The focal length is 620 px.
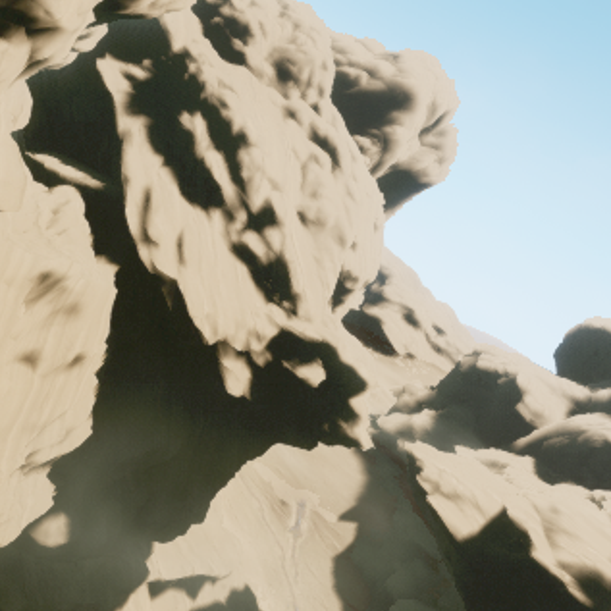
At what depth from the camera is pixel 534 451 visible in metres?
71.7

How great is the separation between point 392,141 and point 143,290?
39.9 meters

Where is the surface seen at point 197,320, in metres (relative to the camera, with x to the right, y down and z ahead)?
(-6.24, 0.71, 36.35)

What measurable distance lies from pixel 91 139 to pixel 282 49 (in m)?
19.2

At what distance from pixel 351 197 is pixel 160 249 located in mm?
17682

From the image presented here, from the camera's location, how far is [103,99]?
41.9m

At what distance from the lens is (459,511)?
153 feet

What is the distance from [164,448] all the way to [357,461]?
43963 millimetres

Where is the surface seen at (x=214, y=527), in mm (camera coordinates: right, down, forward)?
(-7359, 17842, 52986)

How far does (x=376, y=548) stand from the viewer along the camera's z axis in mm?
64810

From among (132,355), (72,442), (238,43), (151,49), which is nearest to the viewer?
(72,442)

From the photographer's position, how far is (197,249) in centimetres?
3817

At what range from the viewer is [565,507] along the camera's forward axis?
45.4 m

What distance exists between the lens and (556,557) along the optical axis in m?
41.7

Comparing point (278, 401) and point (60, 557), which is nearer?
point (60, 557)

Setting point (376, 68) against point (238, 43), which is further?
point (376, 68)

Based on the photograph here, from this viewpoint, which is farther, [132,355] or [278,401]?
[278,401]

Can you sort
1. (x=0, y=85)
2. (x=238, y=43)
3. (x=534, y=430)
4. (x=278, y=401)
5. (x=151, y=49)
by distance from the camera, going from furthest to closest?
(x=534, y=430) → (x=238, y=43) → (x=151, y=49) → (x=278, y=401) → (x=0, y=85)

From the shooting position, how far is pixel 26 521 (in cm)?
3115

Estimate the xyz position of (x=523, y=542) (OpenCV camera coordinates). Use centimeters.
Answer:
(1475, 1574, 4304)

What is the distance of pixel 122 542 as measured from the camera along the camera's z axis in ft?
138

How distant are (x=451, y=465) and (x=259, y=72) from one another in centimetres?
3588

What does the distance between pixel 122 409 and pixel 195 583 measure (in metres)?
18.2
